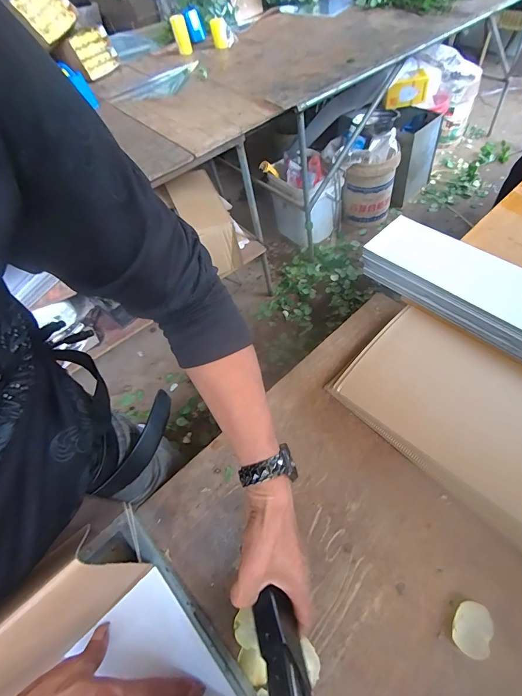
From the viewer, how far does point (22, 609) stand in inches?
11.67

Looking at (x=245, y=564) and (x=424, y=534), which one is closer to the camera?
(x=245, y=564)

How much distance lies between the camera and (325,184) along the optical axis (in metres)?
1.441

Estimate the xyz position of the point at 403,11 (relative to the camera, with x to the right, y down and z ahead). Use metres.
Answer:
(0.638, -1.463, 1.448)

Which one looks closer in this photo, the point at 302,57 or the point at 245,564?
the point at 245,564

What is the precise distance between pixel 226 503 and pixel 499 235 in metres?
0.756

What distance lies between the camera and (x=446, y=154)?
2029mm

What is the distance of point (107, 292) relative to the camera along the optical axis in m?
0.283

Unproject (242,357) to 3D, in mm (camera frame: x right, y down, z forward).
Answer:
(-15, 12, 355)

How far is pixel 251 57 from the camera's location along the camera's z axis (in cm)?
137.5

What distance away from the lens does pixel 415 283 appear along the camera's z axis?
0.578 metres

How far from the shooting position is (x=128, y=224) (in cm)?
24.8

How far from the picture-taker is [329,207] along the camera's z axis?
166.1cm

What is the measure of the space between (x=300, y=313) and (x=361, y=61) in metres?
0.943

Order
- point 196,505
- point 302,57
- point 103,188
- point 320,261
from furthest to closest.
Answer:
1. point 320,261
2. point 302,57
3. point 196,505
4. point 103,188

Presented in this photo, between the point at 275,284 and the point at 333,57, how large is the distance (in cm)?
88.1

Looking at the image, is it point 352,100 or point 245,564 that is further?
point 352,100

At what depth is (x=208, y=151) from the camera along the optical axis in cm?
100.9

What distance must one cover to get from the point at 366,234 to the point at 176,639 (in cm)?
179.2

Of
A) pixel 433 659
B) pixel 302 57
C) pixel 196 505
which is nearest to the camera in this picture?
pixel 433 659

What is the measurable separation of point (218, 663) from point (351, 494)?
0.774ft

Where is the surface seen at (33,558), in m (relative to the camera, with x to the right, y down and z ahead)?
(-0.196, 0.186, 0.320)
